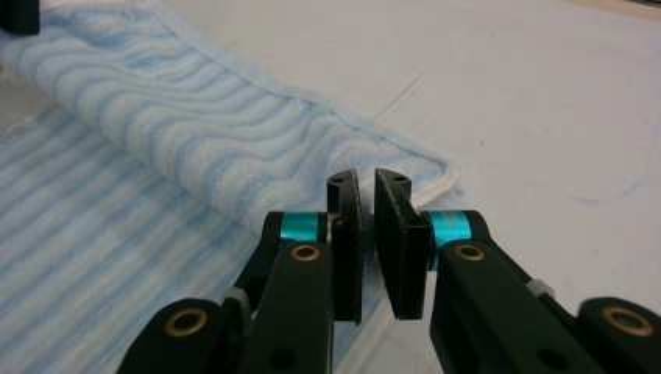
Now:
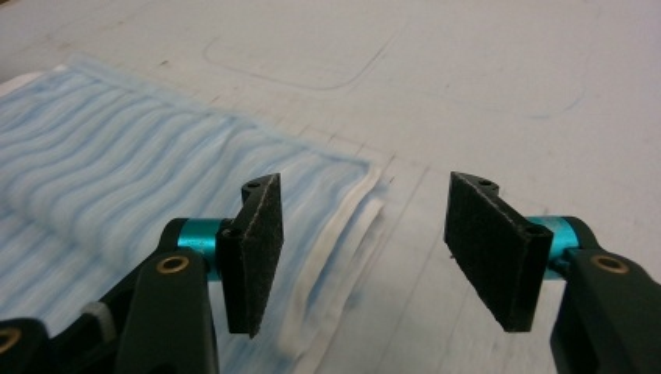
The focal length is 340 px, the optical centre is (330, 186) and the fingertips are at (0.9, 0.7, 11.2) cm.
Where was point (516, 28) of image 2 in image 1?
[572, 78]
